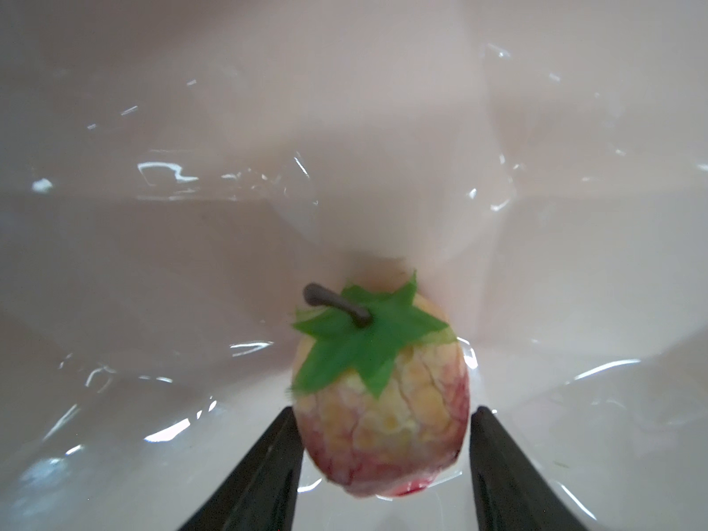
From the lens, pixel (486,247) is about 78 mm away.
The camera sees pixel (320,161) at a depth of 63 mm.
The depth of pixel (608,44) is 42 mm.
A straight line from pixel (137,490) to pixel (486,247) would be 134 mm long.
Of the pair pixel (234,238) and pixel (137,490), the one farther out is pixel (137,490).
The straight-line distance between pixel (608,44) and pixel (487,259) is 50 mm.
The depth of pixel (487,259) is 81 mm.
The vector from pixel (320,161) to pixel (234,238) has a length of 30 mm.
